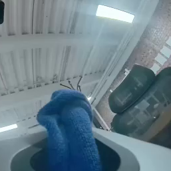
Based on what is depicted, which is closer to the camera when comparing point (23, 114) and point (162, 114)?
point (162, 114)

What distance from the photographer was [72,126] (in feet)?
0.268

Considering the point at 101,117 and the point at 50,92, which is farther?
the point at 101,117

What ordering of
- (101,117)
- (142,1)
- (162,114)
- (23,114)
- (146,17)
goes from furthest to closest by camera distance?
1. (101,117)
2. (23,114)
3. (146,17)
4. (142,1)
5. (162,114)

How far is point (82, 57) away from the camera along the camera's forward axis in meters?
2.946

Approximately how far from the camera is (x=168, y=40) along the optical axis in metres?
2.124

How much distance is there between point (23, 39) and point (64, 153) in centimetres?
192.8

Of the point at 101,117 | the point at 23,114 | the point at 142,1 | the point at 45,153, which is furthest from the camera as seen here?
the point at 101,117

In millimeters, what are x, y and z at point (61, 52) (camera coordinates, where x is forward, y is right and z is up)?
(2378, -595, 815)

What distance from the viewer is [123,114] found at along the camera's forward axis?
64.9 cm

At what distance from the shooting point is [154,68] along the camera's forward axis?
2635 millimetres

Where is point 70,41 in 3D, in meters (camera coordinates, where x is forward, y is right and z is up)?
(1.982, -0.302, 0.927)

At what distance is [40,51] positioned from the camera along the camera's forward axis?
200.9 cm

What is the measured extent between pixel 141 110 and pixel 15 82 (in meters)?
2.681

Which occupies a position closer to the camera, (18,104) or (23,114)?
(18,104)

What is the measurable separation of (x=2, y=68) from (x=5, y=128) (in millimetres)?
1948

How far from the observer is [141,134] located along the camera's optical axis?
54.0cm

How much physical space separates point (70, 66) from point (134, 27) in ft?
7.242

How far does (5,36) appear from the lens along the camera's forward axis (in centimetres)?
134.1

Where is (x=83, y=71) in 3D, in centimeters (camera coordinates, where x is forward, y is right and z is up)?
(345.1, -6.7, 48.4)

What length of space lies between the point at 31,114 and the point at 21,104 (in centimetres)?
158.8

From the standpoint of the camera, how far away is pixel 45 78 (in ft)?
8.874

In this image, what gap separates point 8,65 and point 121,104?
2.272 metres
